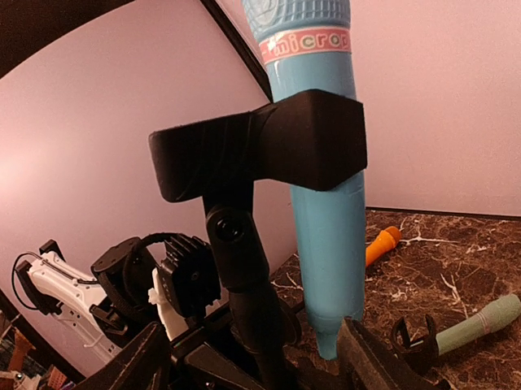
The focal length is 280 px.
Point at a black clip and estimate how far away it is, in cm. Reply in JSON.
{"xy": [305, 138], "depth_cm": 9.2}
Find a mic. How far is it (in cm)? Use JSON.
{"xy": [326, 244], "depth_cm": 11.1}
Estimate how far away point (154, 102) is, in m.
0.700
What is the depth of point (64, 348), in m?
0.588
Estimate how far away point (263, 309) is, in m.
0.126
